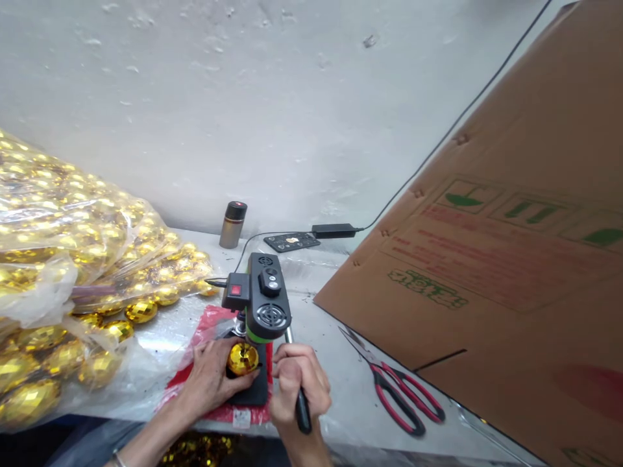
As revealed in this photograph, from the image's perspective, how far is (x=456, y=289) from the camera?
1.341 feet

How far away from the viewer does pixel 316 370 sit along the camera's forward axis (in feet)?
0.72

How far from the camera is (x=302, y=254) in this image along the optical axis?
21.60 inches

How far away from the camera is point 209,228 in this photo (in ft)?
2.40

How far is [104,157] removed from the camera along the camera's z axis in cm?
46.8

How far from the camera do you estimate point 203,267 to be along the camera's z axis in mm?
461

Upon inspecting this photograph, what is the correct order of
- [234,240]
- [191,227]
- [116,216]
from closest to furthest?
[116,216] → [234,240] → [191,227]

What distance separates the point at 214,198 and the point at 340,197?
0.44 metres

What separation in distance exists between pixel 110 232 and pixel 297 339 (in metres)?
0.48

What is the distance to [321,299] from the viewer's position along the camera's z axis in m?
0.54

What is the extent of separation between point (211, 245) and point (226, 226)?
11.9 cm

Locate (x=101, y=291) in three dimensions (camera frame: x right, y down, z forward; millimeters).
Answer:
(-302, 114, 224)

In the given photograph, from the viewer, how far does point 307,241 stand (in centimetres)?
59.0

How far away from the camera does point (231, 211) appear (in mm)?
558

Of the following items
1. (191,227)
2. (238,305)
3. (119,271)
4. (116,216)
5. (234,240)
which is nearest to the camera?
(238,305)

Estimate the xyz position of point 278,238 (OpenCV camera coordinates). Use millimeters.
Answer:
(-89, 19, 550)

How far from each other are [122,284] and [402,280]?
520 millimetres

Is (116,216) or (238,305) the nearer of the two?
(238,305)

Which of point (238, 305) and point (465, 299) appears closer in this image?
point (238, 305)

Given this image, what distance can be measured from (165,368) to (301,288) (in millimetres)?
380

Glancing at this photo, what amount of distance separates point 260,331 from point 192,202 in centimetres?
62.6

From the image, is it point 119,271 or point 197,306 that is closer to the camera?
point 119,271

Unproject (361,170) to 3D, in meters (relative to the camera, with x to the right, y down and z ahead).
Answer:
(0.150, -0.268, 0.732)
